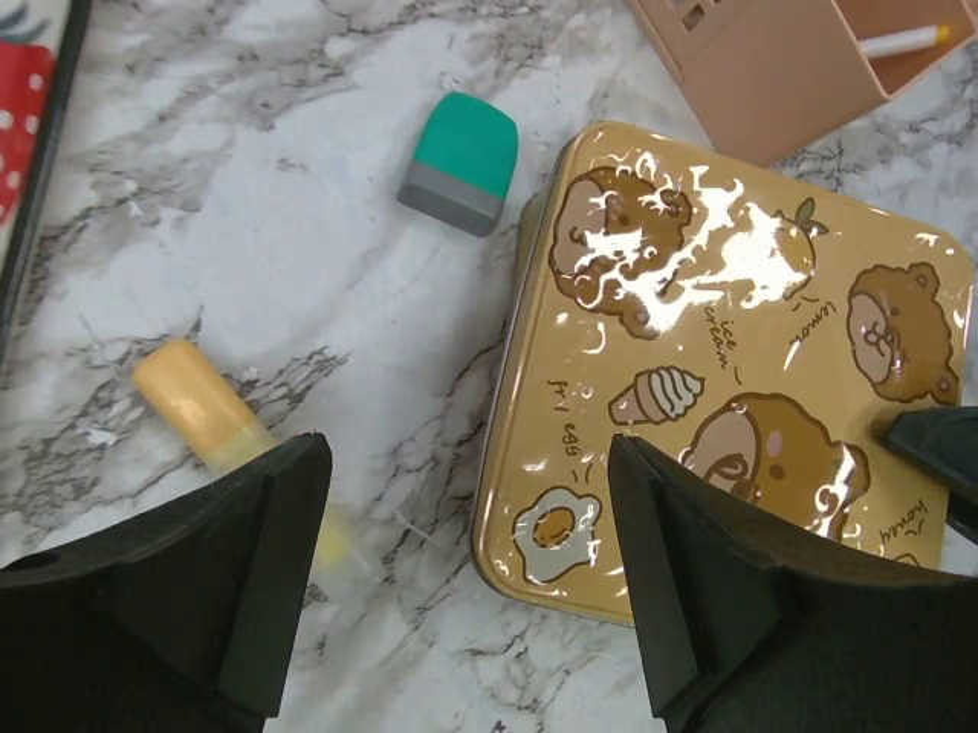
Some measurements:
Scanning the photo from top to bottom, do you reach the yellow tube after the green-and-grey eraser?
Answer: yes
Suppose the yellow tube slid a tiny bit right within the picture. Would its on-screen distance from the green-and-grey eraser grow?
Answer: no
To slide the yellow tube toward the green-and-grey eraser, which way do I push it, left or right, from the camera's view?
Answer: right
